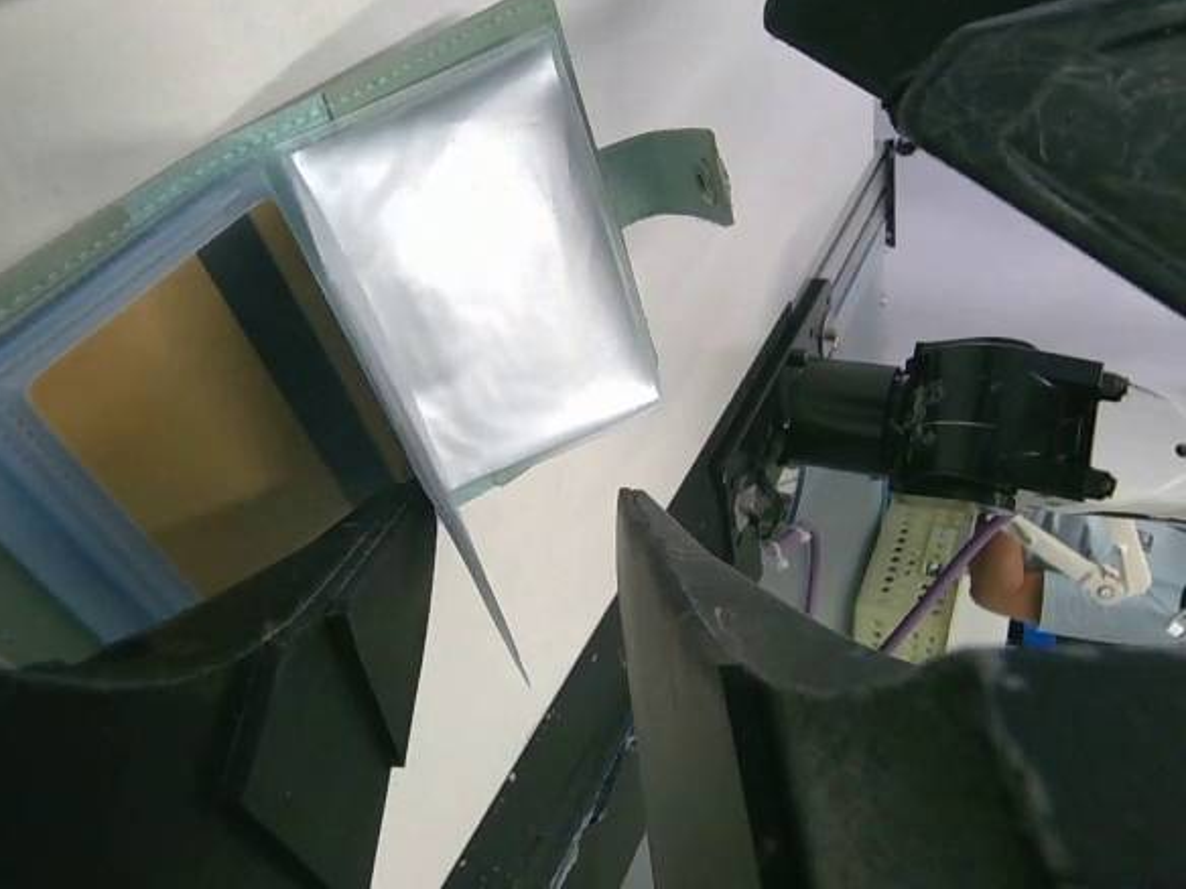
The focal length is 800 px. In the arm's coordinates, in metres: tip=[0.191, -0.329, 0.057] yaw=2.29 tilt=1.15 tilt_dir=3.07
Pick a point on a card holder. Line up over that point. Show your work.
Card holder: pixel (376, 291)
Spot straight below the gripper: (361, 463)
Gap right in the picture ≈ 0.003 m
Gap up in the picture ≈ 0.037 m
Picture right, in the arm's axes = (cos(yaw), sin(yaw)) = (cos(2.29), sin(2.29)) = (-0.659, 0.752)
Picture up, in the arm's axes = (-sin(yaw), cos(yaw)) = (-0.752, -0.659)
Move = gap right × picture right + gap up × picture up = 0.003 × (-0.659, 0.752) + 0.037 × (-0.752, -0.659) = (-0.030, -0.022) m
New position = tip + move = (0.191, -0.329) + (-0.030, -0.022) = (0.161, -0.351) m
Length of the move = √((-0.030)² + (-0.022)²) = 0.037 m
Lined up before moving (within 0.02 m)? 0.037 ≥ 0.02, so no
